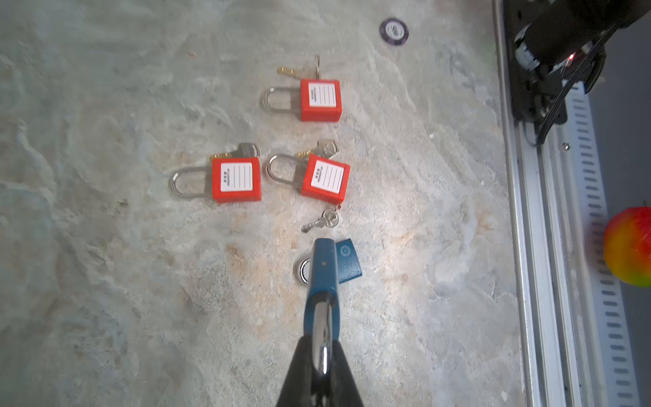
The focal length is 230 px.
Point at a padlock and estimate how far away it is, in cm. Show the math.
Pixel: (324, 184)
Edges: (302, 194), (313, 154)
Apparent span = sqrt((313 - 302)^2 + (194 - 154)^2) = 41 px
Physical span ≈ 4.2 cm
Depth = focal length * physical span / apparent span = 230 * 4.2 / 41 = 23.6 cm
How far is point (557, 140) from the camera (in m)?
0.303
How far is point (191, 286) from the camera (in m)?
0.220
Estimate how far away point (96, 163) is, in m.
0.232
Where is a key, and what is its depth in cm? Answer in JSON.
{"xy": [326, 149], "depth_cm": 26.3}
